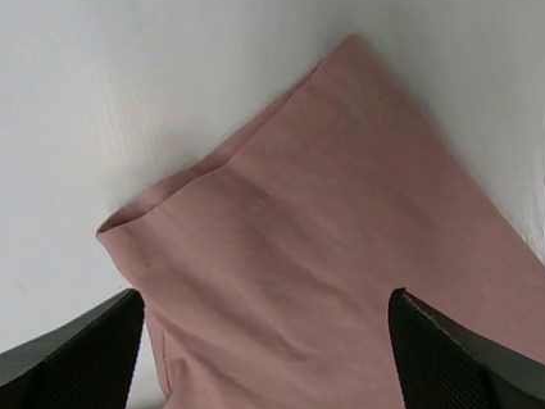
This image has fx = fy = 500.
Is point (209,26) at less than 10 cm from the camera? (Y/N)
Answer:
N
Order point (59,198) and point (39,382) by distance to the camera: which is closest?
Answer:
Point (39,382)
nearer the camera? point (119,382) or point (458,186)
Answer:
Point (119,382)
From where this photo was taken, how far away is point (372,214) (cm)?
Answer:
20.2 cm
